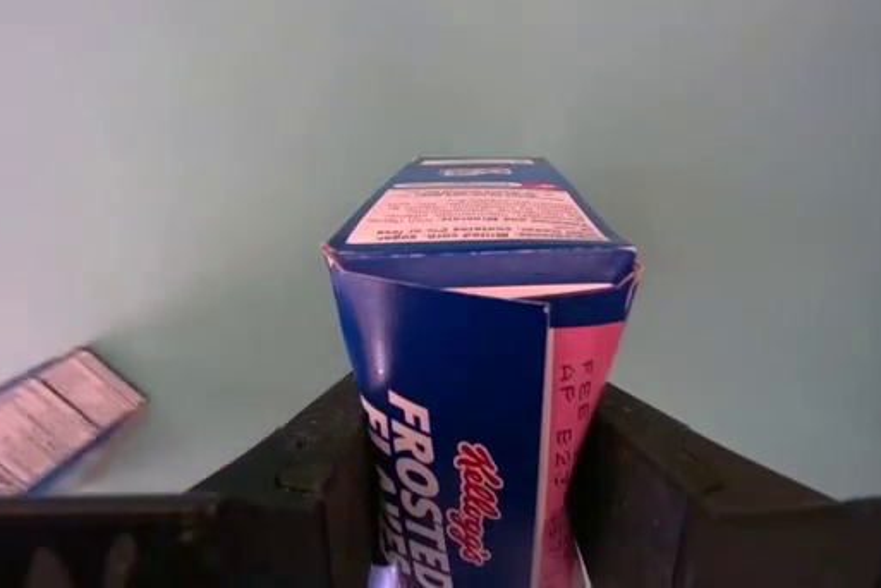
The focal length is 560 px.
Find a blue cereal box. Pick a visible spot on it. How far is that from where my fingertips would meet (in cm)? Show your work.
Where the fingertips would meet: pixel (468, 382), depth: about 11.0 cm
Blue cereal box: pixel (483, 269), depth: about 6.4 cm
Forward = object depth - fingertip depth = 6.4 - 11.0 = -4.6 cm
Right of the fingertips: about -0.2 cm
Down from the fingertips: about -2.1 cm
Total distance = sqrt(forward^2 + right^2 + down^2) = sqrt((-4.6)^2 + (-0.2)^2 + (-2.1)^2) = 5.1 cm
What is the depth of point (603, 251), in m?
0.065
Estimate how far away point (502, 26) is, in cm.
21.0
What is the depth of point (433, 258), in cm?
6.5
